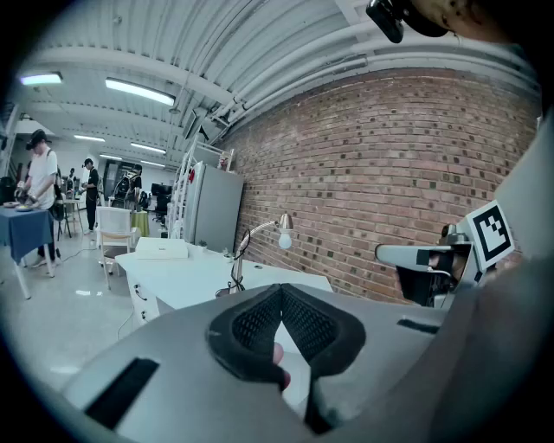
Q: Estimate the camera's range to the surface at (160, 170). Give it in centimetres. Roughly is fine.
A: 346 centimeters
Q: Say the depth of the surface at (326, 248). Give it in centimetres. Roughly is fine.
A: 90 centimeters
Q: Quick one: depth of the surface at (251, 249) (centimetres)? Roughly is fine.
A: 147 centimeters
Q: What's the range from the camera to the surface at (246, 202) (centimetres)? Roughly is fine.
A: 161 centimeters
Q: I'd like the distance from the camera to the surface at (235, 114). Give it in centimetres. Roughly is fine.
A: 161 centimeters
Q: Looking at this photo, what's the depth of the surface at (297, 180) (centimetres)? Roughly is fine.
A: 112 centimeters
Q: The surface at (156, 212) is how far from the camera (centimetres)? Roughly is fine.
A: 371 centimeters
